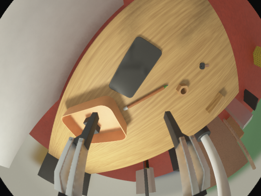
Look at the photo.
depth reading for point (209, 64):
207 mm
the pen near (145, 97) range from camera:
257 mm
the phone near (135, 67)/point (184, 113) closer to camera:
the phone near (135, 67)
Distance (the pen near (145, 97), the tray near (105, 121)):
163 mm
